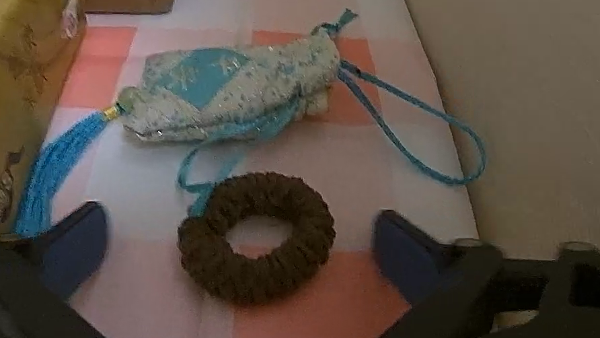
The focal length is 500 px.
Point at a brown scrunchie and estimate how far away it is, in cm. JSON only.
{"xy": [234, 278], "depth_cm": 13.5}
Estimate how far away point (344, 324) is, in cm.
13.6
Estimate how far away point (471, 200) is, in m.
0.18
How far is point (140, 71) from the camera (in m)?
0.21
